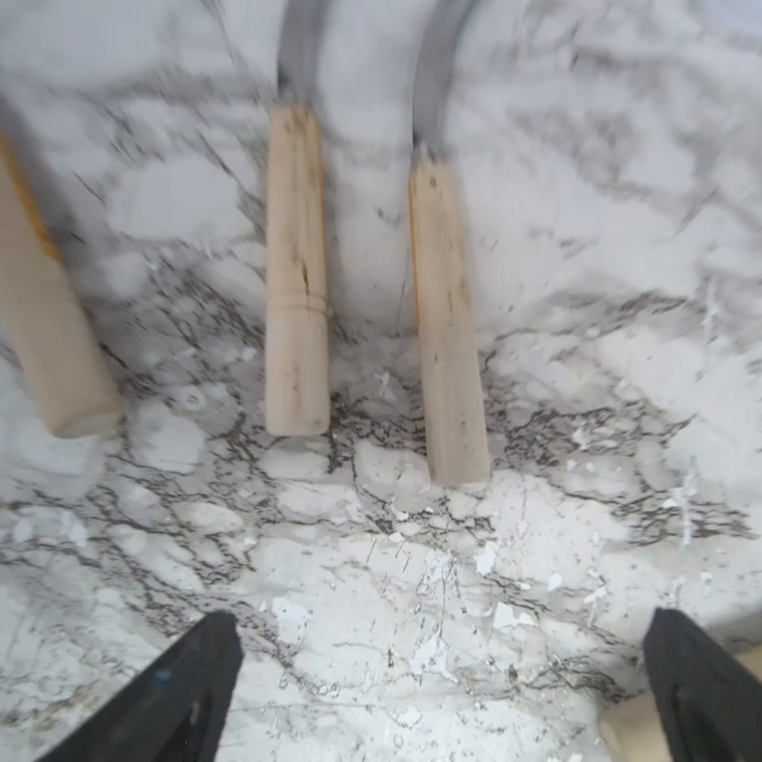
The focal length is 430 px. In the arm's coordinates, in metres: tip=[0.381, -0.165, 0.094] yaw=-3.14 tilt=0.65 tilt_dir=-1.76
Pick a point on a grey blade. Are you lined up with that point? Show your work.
Grey blade: at (434, 70)
Going straight down, the gripper lands at: (406, 556)
Offset right in the picture ≈ 0.010 m
Offset up in the picture ≈ 0.204 m
Picture right, in the arm's axes = (cos(yaw), sin(yaw)) = (cos(-3.14), sin(-3.14)) = (-1.000, -0.002)
Picture up, in the arm's axes = (-sin(yaw), cos(yaw)) = (0.002, -1.000)
Move = offset right × picture right + offset up × picture up = 0.010 × (-1.000, -0.002) + 0.204 × (0.002, -1.000) = (-0.010, -0.204) m
Target = tip + move = (0.381, -0.165) + (-0.010, -0.204) = (0.371, -0.369) m
Length of the move = √((-0.010)² + (-0.204)²) = 0.204 m
Lined up (within 0.02 m)? 0.204 ≥ 0.02, so no
